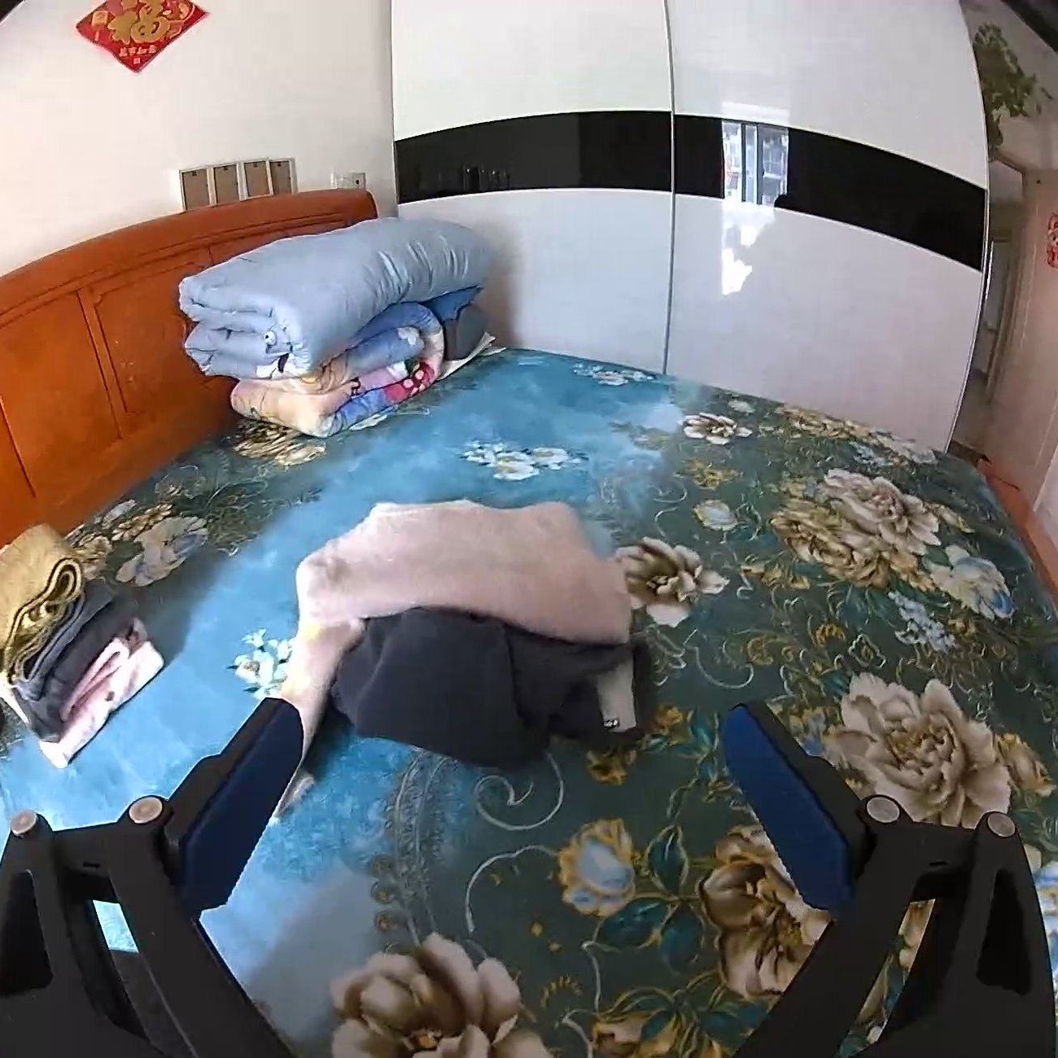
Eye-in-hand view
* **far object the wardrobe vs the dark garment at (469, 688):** the wardrobe
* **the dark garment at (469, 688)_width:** 136 mm
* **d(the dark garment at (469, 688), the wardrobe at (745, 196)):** 1568 mm
